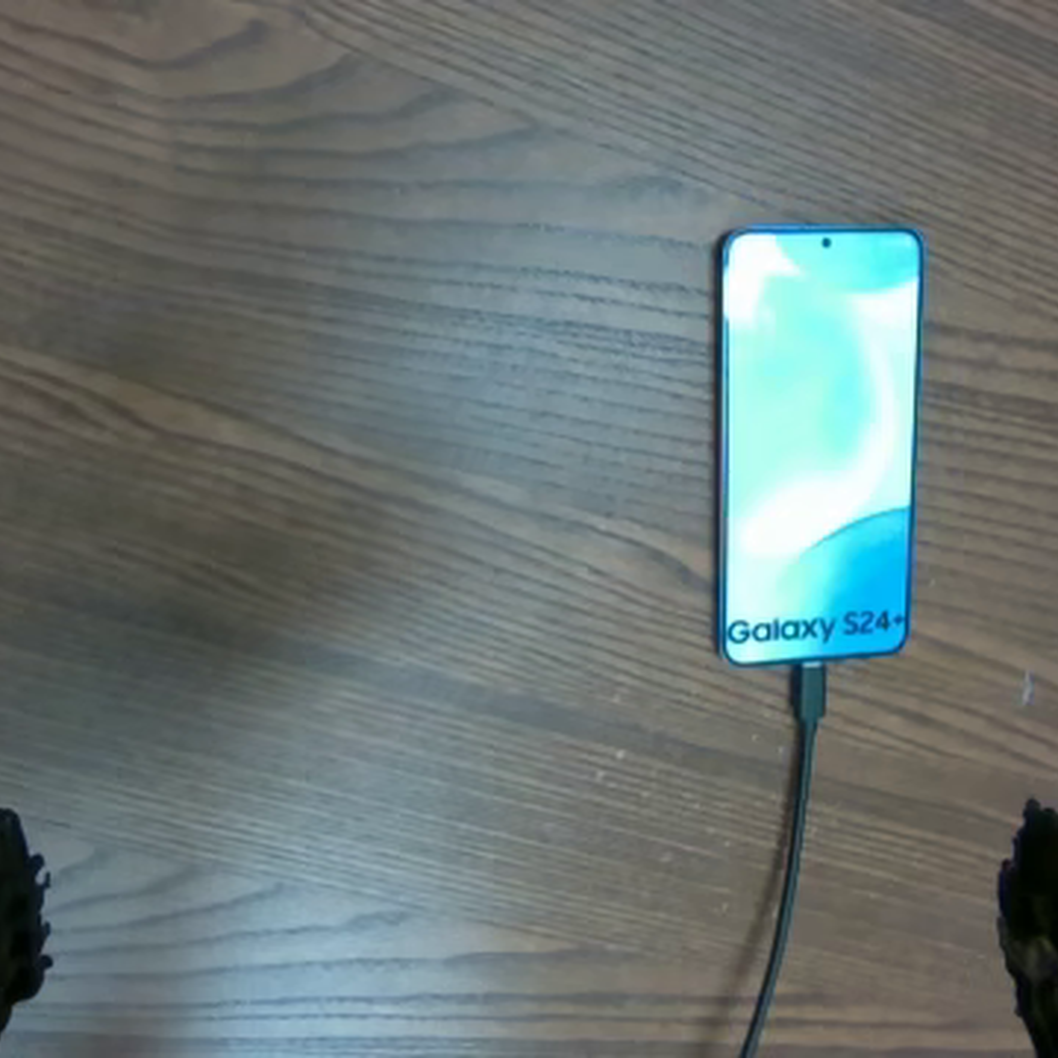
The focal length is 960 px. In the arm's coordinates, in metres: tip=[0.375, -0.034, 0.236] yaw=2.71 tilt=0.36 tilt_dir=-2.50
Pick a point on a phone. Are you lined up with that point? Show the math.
Phone: at (824, 283)
Going straight down, the gripper lands at: (368, 526)
Gap right in the picture ≈ 0.159 m
Gap up in the picture ≈ 0.087 m
Picture right, in the arm's axes = (cos(yaw), sin(yaw)) = (cos(2.71), sin(2.71)) = (-0.908, 0.418)
Picture up, in the arm's axes = (-sin(yaw), cos(yaw)) = (-0.418, -0.908)
Move = gap right × picture right + gap up × picture up = 0.159 × (-0.908, 0.418) + 0.087 × (-0.418, -0.908) = (-0.181, -0.013) m
Target = tip + move = (0.375, -0.034) + (-0.181, -0.013) = (0.194, -0.047) m
Length of the move = √((-0.181)² + (-0.013)²) = 0.181 m
Lined up (within 0.02 m)? 0.181 ≥ 0.02, so no
